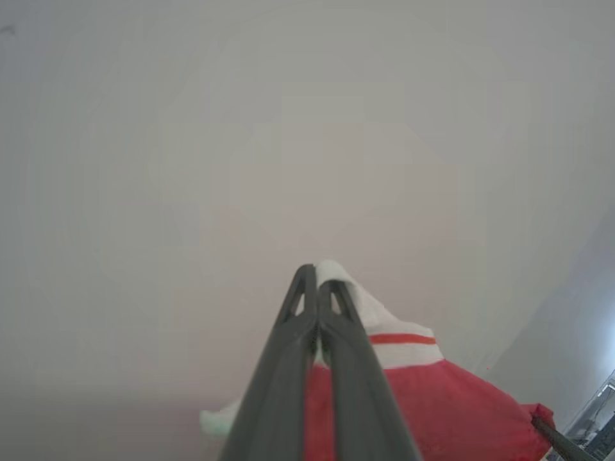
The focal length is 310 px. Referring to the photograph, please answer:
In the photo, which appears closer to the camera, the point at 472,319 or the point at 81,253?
the point at 81,253

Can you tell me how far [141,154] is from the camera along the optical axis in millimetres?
259

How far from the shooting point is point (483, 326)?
0.495 meters

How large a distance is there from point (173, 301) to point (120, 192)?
0.367 ft

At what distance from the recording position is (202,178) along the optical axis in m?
0.281

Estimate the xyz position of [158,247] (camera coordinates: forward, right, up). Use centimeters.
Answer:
(28.6, -13.3, -1.6)

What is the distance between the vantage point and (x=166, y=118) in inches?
10.32

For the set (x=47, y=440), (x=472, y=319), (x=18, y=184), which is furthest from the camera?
(x=472, y=319)

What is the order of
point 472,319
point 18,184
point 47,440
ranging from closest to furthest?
point 18,184, point 47,440, point 472,319

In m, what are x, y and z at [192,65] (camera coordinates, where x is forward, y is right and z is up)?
(0.270, -0.096, 0.138)

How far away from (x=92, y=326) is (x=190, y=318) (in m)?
0.084

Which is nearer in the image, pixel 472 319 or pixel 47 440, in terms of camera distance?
pixel 47 440

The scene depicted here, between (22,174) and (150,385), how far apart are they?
0.228m

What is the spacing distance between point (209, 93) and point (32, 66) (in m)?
0.124

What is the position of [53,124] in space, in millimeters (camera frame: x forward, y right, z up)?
(235, -186, 78)

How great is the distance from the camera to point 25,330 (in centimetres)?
27.0

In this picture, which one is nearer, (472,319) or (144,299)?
(144,299)

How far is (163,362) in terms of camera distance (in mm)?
323

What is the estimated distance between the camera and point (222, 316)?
12.97 inches

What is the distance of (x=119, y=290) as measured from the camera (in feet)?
0.940

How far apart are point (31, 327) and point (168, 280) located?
0.391 ft

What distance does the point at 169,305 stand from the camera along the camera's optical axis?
0.307 meters

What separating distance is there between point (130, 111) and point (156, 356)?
0.763 ft
